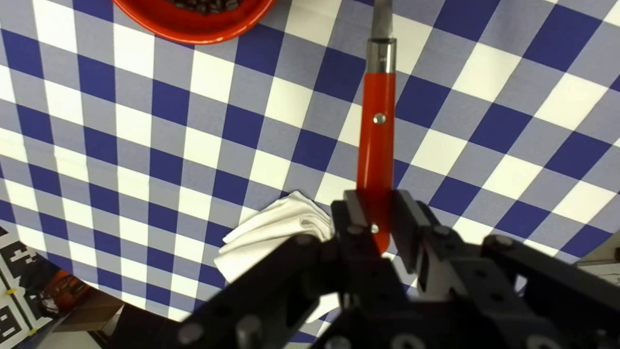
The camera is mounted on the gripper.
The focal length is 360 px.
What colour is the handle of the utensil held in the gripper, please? The handle is red.
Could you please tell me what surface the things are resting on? A blue and white checked cloth.
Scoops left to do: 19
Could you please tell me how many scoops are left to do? 19 scoops.
Report the depth value at the spot at pixel x=20, y=184. Answer in a sentence. I'd say 0.487 metres.
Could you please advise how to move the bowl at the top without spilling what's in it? Keep it level and move slowly.
The spot at x=376, y=135 — depth? Tell me briefly. Around 0.160 metres.
Between the spot at pixel x=477, y=208 and the spot at pixel x=256, y=276, which is nearer the lens? Tell me briefly. Should be the spot at pixel x=256, y=276.
